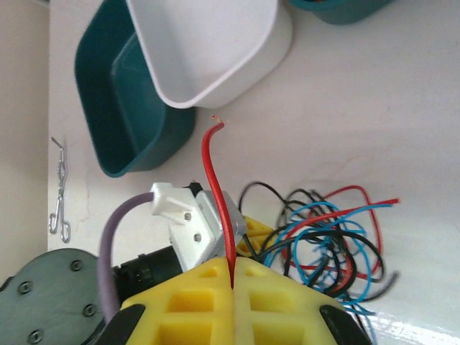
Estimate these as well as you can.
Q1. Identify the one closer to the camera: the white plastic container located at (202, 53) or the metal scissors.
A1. The white plastic container is closer to the camera.

